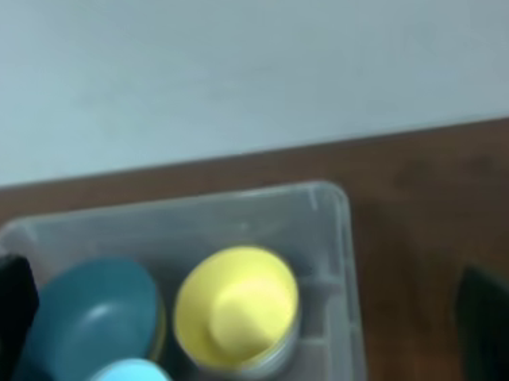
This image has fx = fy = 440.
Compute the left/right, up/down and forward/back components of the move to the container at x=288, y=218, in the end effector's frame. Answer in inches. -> right by 1.8 in, down by 7.0 in, forward by 11.1 in
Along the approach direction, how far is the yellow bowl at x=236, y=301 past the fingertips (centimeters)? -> 26.9 cm
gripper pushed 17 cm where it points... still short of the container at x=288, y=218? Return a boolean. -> true
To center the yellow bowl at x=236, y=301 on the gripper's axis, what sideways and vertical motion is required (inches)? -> left by 0.1 in, down by 10.7 in
